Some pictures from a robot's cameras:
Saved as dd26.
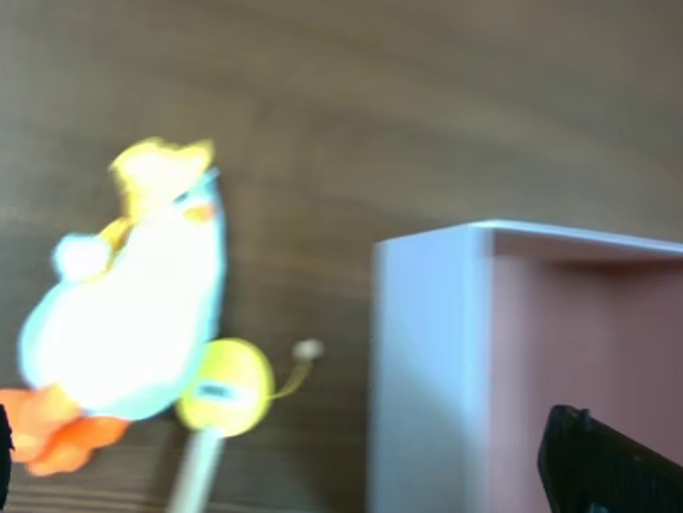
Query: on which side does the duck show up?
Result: left
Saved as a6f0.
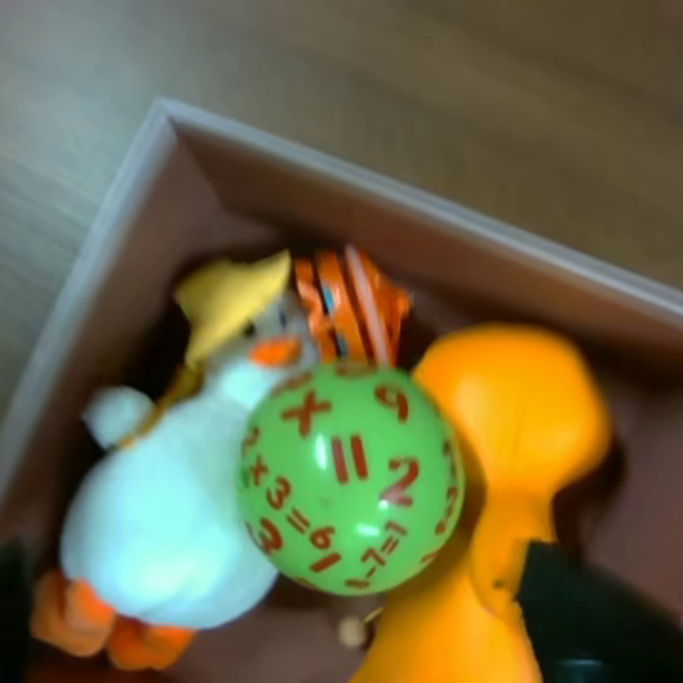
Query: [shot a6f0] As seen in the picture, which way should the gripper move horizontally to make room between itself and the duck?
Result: left
